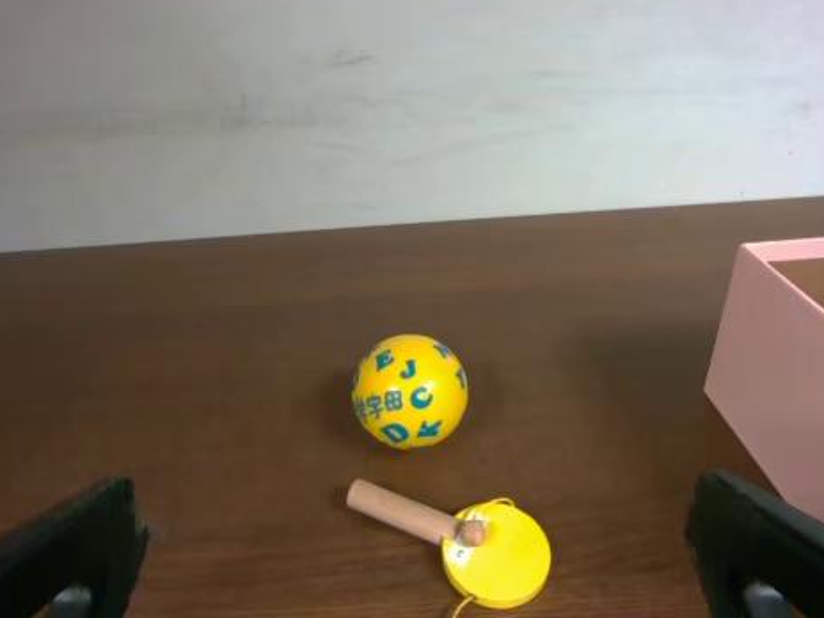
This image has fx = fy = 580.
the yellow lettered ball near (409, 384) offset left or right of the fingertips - 0.005 meters left
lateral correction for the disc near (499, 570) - right
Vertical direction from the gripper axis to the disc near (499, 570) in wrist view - down
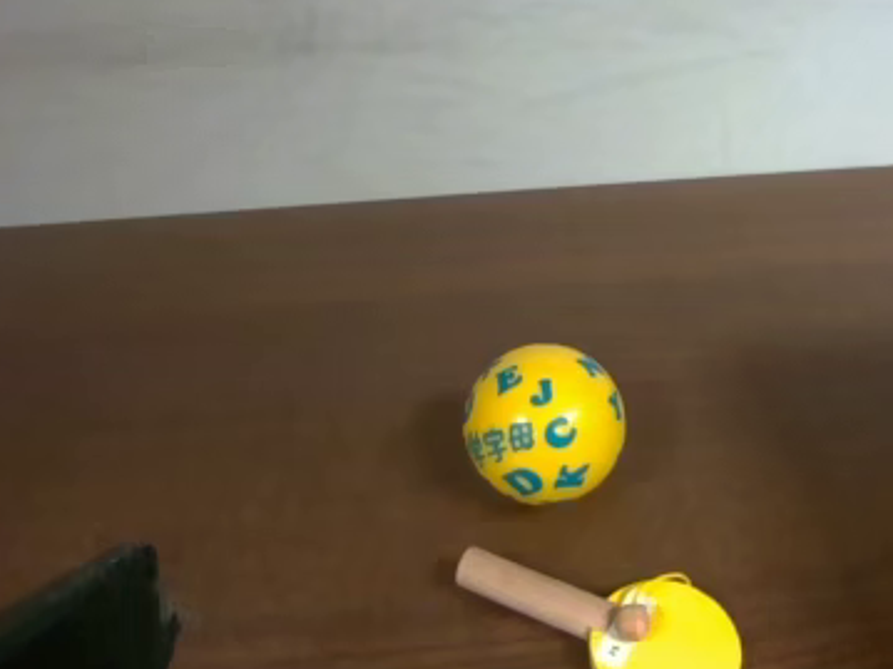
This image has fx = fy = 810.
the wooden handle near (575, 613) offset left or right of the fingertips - 0.006 meters right
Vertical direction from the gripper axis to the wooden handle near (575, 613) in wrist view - down
